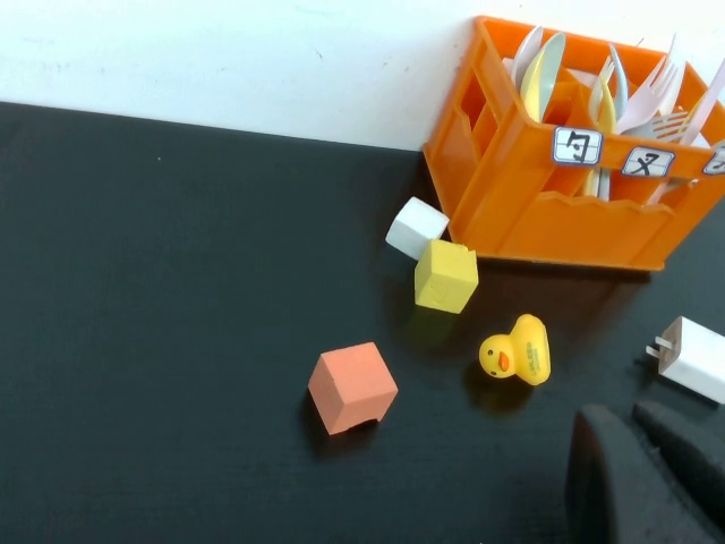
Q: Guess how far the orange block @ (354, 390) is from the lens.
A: The z-distance from the camera to the orange block @ (354, 390) is 0.409 meters.
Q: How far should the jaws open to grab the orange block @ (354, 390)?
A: Edge to edge, the orange block @ (354, 390) spans 0.053 meters.
